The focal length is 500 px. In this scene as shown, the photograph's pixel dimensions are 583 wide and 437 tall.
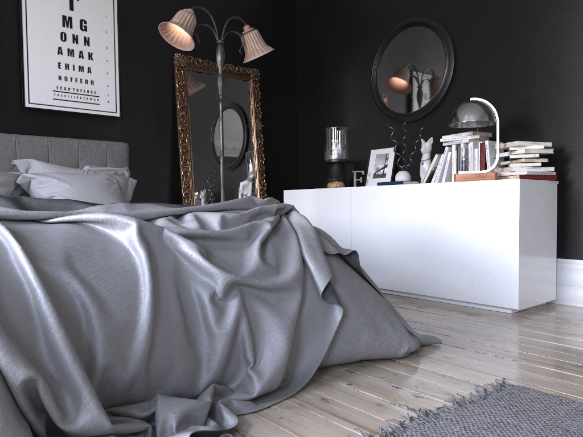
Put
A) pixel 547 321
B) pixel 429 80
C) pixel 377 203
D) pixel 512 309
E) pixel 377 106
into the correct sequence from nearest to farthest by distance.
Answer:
pixel 547 321
pixel 512 309
pixel 377 203
pixel 429 80
pixel 377 106

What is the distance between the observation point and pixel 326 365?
219 cm

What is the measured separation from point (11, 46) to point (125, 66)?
91 centimetres

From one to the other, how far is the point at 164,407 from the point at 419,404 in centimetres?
91

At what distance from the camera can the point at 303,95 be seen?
18.9 ft

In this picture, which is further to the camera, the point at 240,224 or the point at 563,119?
the point at 563,119

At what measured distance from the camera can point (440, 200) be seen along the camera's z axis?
365 cm

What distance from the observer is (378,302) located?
2398 millimetres

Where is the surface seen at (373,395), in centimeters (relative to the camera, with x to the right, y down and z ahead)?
(31, 64, 192)

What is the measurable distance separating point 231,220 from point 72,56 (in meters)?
2.84

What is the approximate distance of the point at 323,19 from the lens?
5456mm

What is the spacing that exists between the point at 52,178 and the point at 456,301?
302cm

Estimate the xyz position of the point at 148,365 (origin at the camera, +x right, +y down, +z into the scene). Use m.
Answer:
(-0.48, 0.46, 1.68)

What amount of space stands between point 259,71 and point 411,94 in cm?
177

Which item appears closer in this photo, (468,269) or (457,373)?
(457,373)

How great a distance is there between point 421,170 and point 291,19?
2.69 meters

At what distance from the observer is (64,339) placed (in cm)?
146

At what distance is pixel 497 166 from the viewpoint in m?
3.74

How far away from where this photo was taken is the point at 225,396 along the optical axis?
1841 millimetres

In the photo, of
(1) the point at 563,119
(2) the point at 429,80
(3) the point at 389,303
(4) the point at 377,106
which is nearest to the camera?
(3) the point at 389,303

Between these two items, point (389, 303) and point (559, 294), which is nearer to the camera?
point (389, 303)

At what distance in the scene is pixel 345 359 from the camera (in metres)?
2.22

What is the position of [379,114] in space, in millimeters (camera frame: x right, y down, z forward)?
(855, -1108, 4906)
